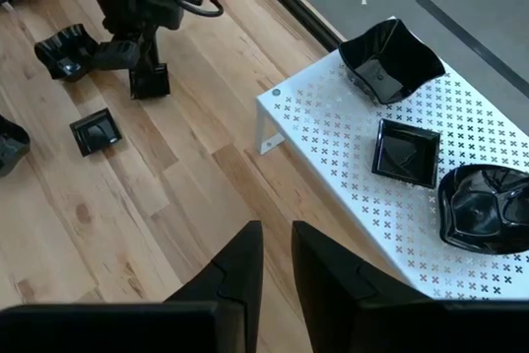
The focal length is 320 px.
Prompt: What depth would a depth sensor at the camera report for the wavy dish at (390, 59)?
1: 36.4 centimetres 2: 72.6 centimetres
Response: 1

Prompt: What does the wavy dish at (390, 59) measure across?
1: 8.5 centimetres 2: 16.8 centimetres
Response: 1

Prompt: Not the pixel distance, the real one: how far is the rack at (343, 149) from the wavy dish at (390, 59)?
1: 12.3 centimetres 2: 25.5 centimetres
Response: 1

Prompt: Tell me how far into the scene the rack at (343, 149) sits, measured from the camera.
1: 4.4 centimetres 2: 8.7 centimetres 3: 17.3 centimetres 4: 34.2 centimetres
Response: 4

